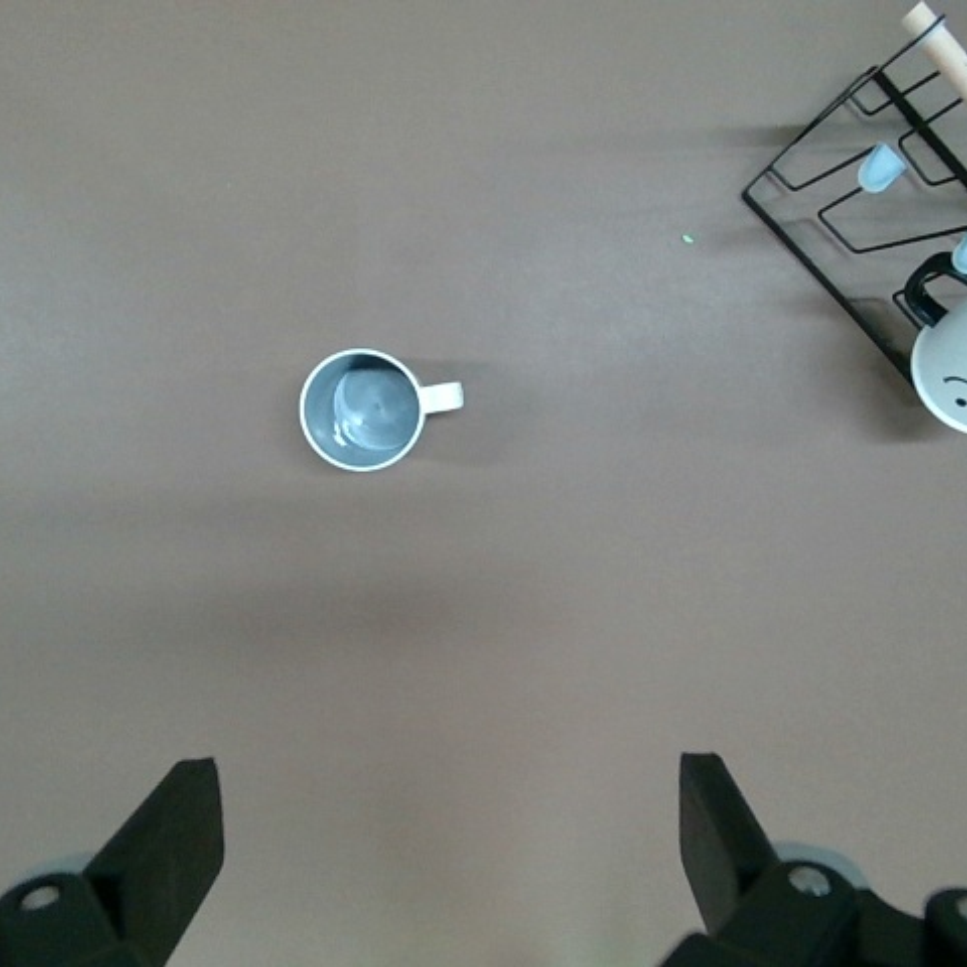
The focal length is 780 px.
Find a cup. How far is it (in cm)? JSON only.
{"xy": [365, 407], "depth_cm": 60.7}
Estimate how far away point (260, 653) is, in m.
0.65
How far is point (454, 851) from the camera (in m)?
0.67
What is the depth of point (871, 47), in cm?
57.8
